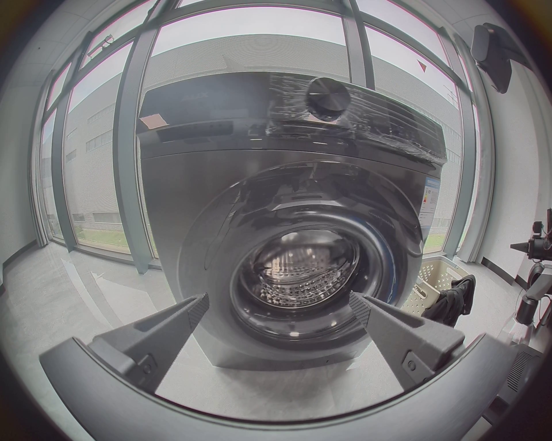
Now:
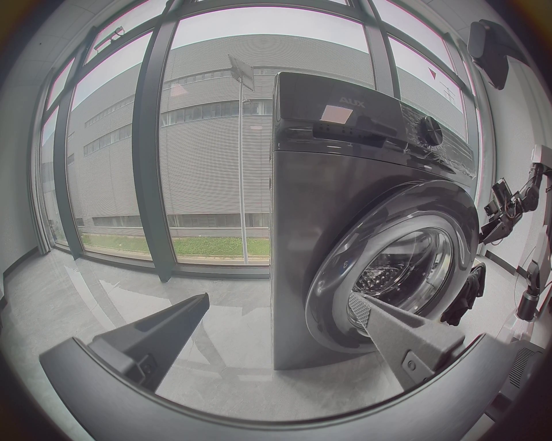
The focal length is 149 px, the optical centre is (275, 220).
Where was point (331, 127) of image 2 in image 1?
[172, 129]
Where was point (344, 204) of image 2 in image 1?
[197, 201]
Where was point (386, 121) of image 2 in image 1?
[238, 101]
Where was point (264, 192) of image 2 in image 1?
hidden
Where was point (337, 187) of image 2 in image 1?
[186, 185]
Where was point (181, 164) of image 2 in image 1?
hidden
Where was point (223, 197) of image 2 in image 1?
hidden
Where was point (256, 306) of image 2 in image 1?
hidden
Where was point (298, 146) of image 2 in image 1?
[152, 152]
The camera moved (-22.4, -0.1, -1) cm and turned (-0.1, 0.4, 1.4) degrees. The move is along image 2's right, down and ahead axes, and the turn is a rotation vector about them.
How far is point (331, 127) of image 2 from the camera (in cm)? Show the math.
In image 1: (172, 129)
Lens distortion: too large to triangulate
Depth by eye ≈ 17.3 cm
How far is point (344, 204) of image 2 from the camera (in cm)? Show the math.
In image 1: (197, 201)
Lens distortion: too large to triangulate
Depth by eye ≈ 21.5 cm
